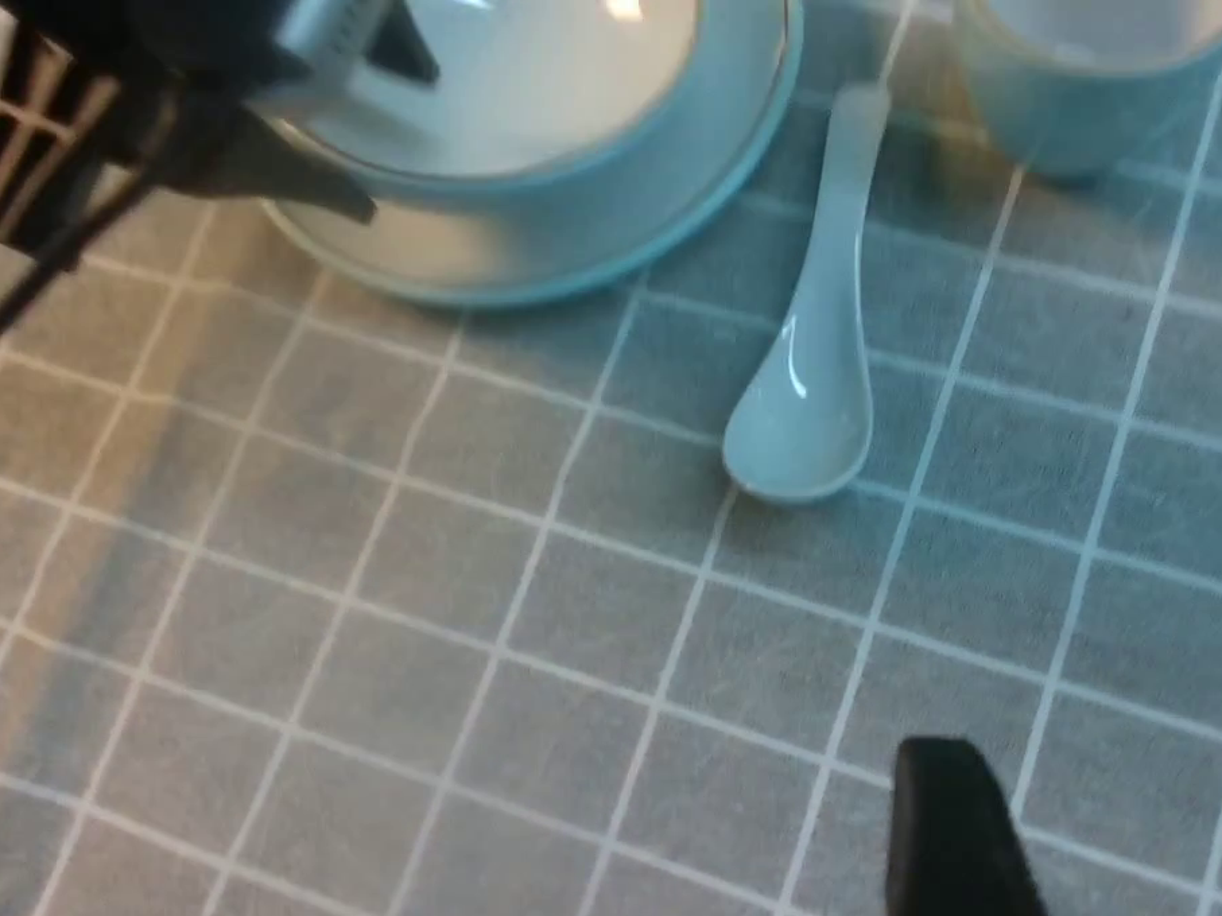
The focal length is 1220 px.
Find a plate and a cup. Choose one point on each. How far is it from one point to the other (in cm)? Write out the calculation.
Plate: at (523, 247), depth ≈ 35.1 cm
Cup: at (1091, 72), depth ≈ 29.0 cm
Gap in the image plane ≈ 14.6 cm
Depth gap = 35.1 - 29.0 = 6.1 cm
Total distance = √(gap in the image plane² + depth gap²) = √(14.6² + 6.1²) = 15.8 cm
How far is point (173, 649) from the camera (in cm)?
35.5
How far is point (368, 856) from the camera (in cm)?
33.2
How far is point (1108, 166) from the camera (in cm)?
35.0
